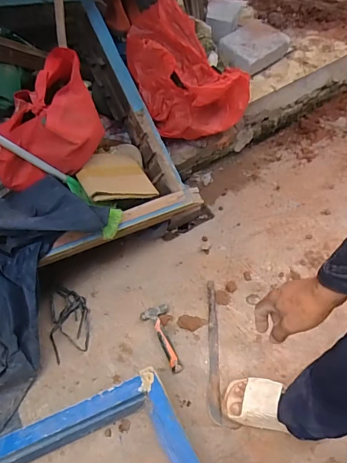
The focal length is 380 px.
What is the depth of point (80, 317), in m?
1.171
